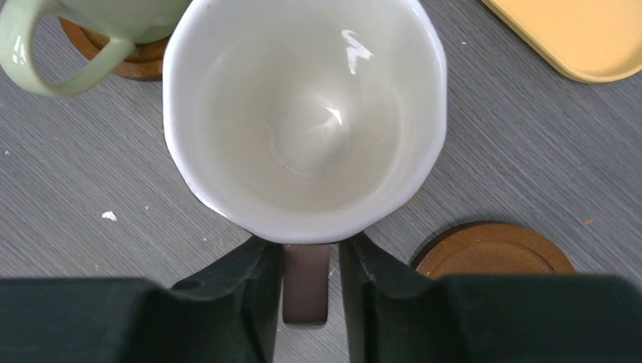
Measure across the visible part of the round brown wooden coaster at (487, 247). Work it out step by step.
Actual size ≈ 8.0 cm
Edges: (422, 251), (555, 246)
Size in pixels = √((555 - 422)² + (251 - 246)²) = 133 px
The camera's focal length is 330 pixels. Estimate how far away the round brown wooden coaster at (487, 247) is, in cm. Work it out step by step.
Depth = focal length · actual size / size in pixels = 330 · 8.0 / 133 = 19.8 cm
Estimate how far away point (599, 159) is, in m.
0.205
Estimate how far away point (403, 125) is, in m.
0.102
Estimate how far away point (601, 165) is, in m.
0.205
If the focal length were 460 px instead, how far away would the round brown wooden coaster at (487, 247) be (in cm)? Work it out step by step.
Depth = focal length · actual size / size in pixels = 460 · 8.0 / 133 = 27.7 cm
